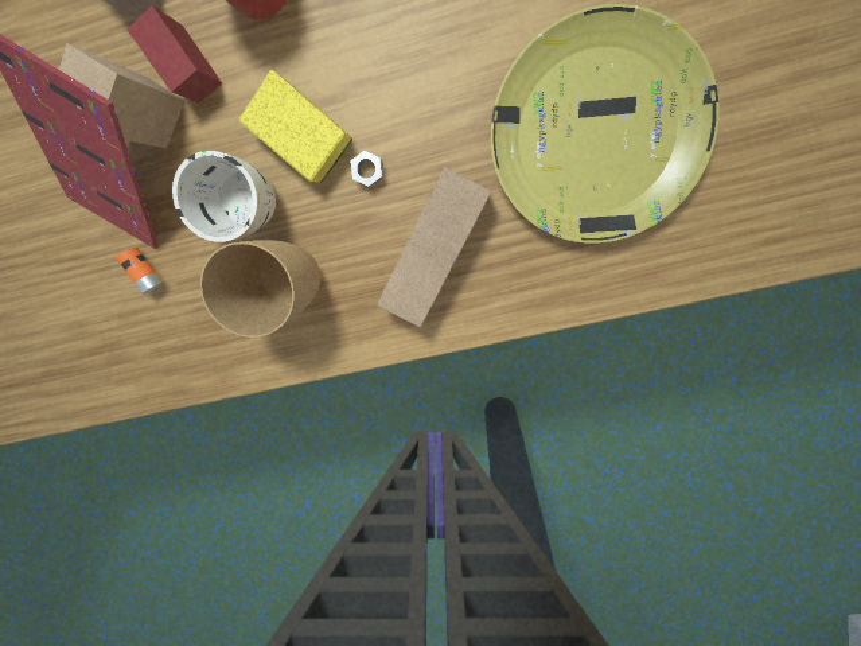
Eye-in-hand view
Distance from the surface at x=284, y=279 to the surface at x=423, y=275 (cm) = 17.6
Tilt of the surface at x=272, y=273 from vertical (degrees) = 90
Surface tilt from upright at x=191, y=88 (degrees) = 0
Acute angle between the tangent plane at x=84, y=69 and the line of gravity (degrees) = 90
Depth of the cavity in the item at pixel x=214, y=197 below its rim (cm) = 6.4
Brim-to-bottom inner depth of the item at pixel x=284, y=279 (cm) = 10.4
